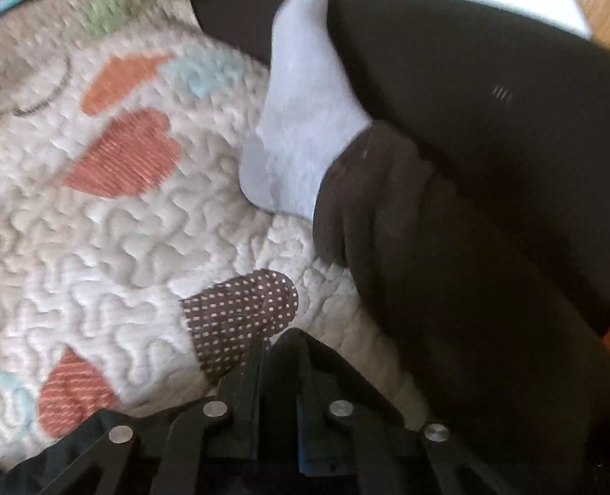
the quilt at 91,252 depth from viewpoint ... 17 cm
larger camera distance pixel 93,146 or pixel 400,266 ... pixel 93,146
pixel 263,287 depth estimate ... 19 cm
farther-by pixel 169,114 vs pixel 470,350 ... 8 cm
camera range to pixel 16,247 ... 15 cm
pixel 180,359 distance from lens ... 16 cm
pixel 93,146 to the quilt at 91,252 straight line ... 9 cm
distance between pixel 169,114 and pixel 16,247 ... 17 cm
